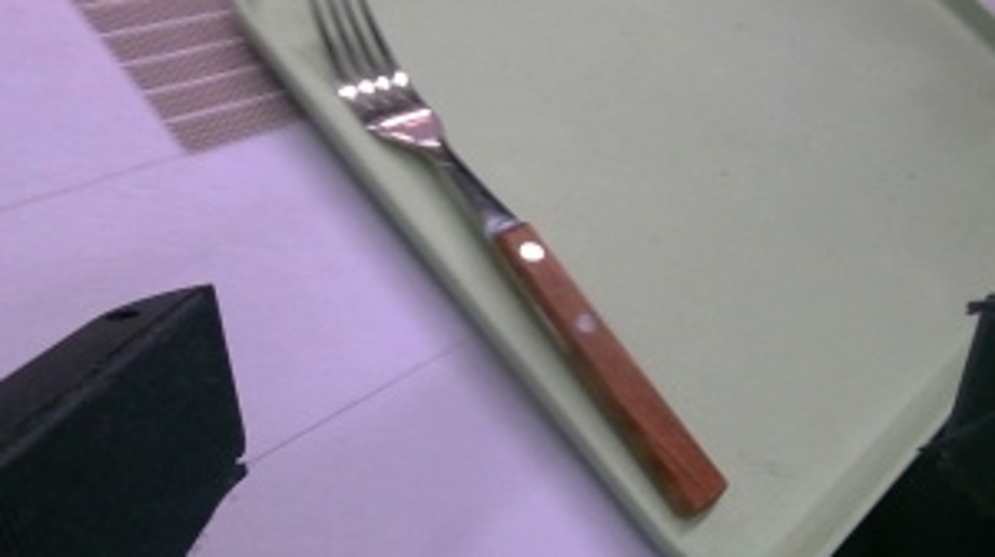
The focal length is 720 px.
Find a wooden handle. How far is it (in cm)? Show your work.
Pixel: (681, 472)
Opposite edges: (510, 231), (708, 505)
Apparent size = sqrt((708 - 510)**2 + (505 - 231)**2) = 338 px
Real size ~ 10.0 cm
Distance from the camera = focal length * real size / apparent size = 720 * 10.0 / 338 = 21.3 cm
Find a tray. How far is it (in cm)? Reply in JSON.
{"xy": [800, 160], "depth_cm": 29.7}
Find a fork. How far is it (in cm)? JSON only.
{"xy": [379, 94], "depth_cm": 23.9}
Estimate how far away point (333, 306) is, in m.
0.201
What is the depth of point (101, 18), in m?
0.220
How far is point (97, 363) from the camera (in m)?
0.068
